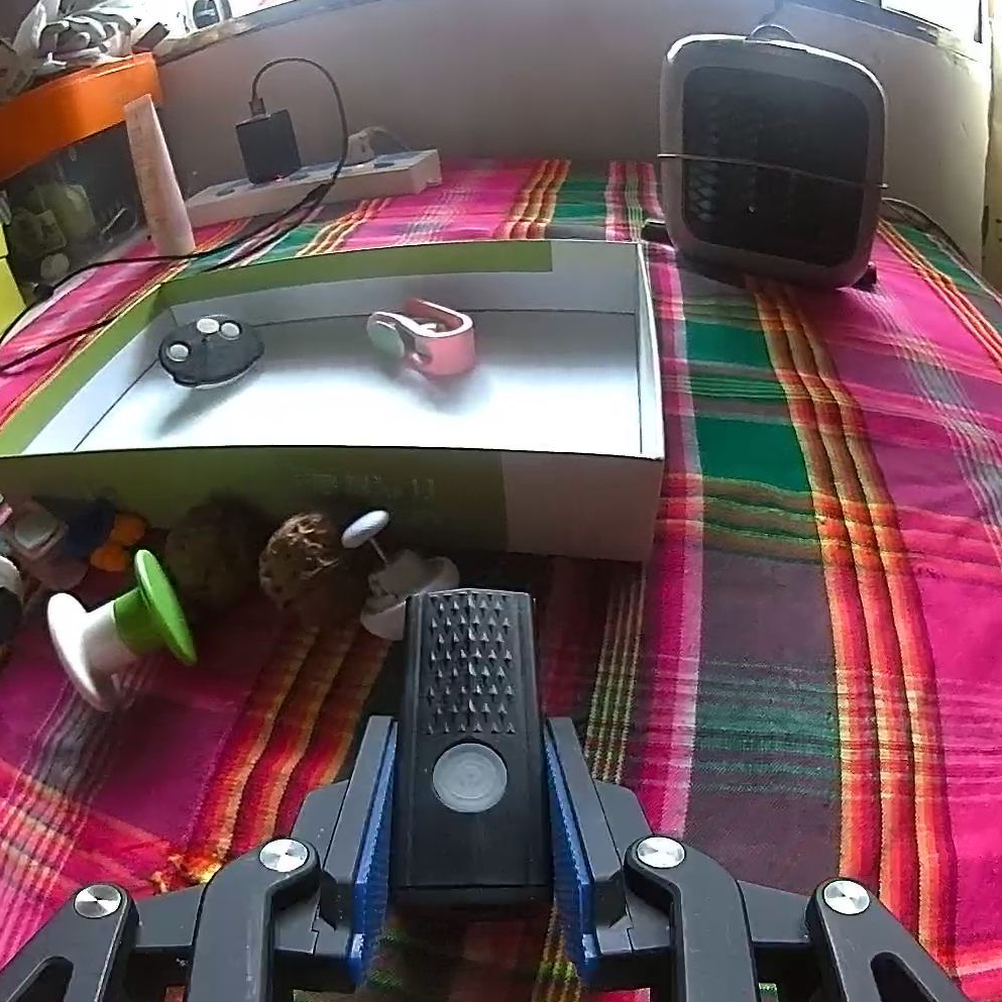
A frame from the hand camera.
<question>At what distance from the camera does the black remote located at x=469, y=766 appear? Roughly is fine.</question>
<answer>0.10 m</answer>
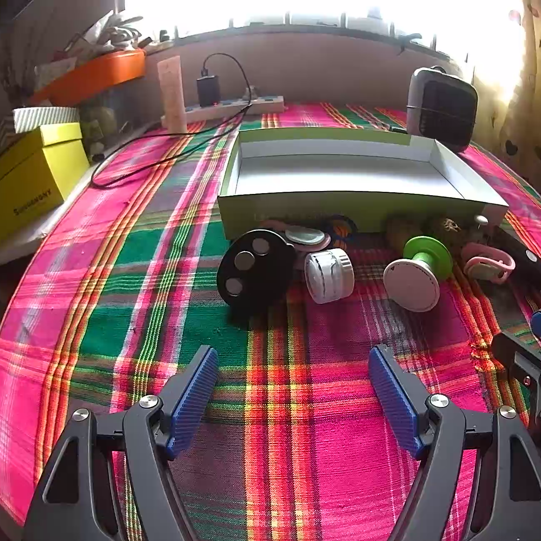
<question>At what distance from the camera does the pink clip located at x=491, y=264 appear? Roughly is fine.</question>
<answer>0.14 m</answer>
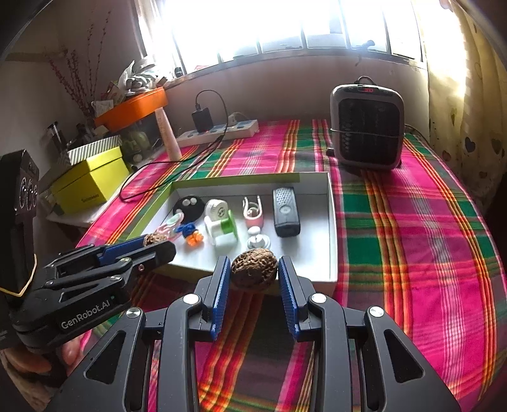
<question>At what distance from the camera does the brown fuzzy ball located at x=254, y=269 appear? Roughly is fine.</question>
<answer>0.11 m</answer>
